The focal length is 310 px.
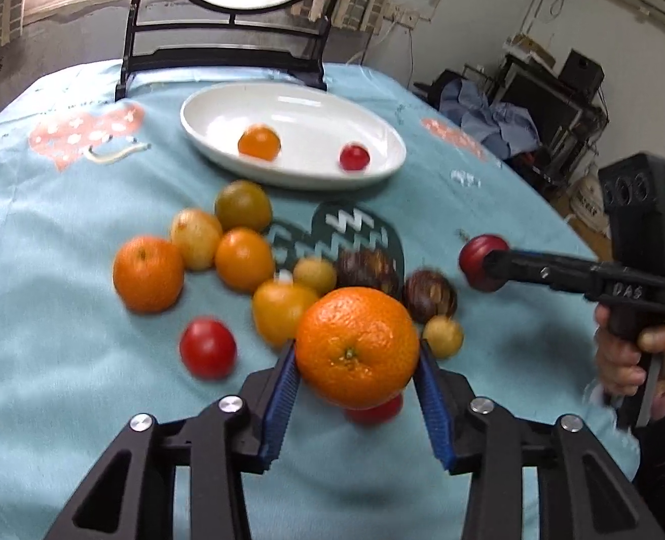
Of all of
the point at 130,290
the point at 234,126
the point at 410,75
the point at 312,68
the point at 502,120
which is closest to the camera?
the point at 130,290

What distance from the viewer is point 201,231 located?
175mm

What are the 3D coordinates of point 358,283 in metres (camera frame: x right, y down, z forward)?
(0.016, 0.009, 0.195)

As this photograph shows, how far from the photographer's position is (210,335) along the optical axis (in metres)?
0.139

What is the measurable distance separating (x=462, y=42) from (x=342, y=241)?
1566mm

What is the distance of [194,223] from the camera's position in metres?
0.174

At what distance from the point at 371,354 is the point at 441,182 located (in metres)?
0.322

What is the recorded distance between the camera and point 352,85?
1.873 feet

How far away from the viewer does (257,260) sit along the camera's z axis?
0.583 ft

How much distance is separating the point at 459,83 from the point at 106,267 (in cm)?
134.7

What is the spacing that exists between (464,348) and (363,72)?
73.9 centimetres

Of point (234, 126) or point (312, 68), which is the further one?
point (312, 68)

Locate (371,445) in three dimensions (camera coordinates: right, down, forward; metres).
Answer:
(0.019, 0.092, 0.144)

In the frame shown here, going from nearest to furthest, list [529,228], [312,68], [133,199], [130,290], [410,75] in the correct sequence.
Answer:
[130,290]
[133,199]
[529,228]
[312,68]
[410,75]

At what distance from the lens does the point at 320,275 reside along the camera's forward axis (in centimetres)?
19.1

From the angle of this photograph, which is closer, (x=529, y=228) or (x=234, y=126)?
(x=234, y=126)

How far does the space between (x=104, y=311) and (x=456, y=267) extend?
27.3 cm

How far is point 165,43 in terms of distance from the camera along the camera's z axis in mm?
729

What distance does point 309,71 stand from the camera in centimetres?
50.1

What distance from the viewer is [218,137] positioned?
293mm

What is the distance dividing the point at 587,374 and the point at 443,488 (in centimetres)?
19.8

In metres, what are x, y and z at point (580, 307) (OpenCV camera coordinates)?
(0.286, 0.046, 0.276)

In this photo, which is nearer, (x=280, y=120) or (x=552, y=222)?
(x=280, y=120)
